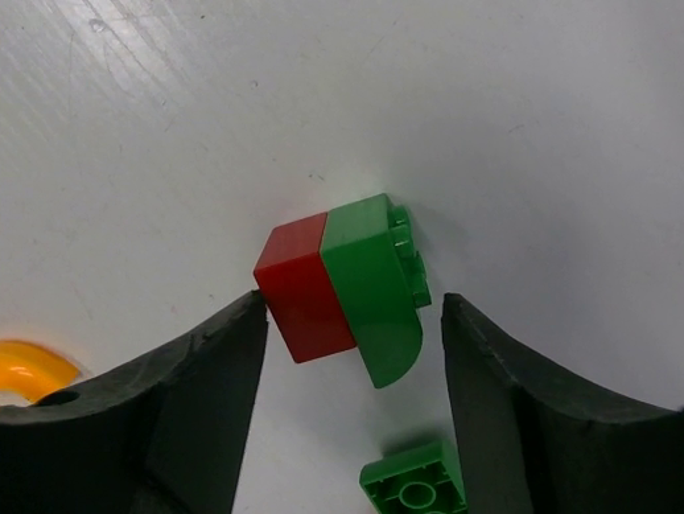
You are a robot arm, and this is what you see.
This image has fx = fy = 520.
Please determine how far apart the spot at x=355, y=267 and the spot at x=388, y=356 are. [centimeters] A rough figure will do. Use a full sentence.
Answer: The straight-line distance between the spot at x=355, y=267 and the spot at x=388, y=356 is 3 cm.
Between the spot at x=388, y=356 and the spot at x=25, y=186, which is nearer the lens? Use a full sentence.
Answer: Out of the spot at x=25, y=186 and the spot at x=388, y=356, closest to the camera is the spot at x=388, y=356.
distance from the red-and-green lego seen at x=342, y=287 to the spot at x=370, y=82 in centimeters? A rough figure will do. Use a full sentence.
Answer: The straight-line distance between the red-and-green lego seen at x=342, y=287 and the spot at x=370, y=82 is 6 cm.
